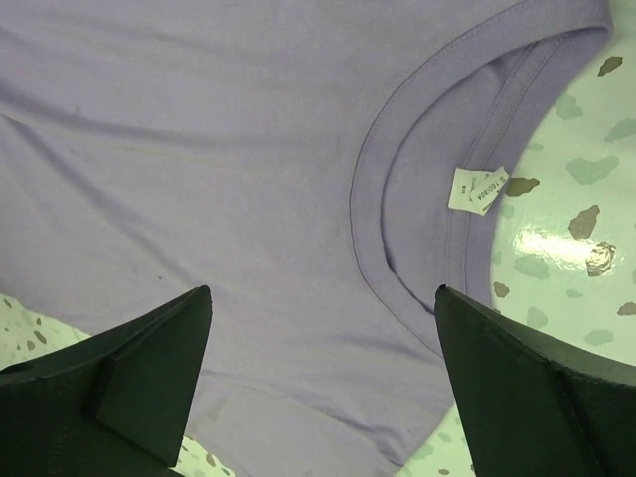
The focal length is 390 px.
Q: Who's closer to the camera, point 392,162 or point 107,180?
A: point 392,162
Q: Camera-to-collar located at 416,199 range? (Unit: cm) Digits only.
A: 23.8
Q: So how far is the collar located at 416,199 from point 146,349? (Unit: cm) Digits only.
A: 18.3
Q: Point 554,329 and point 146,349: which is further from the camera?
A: point 554,329
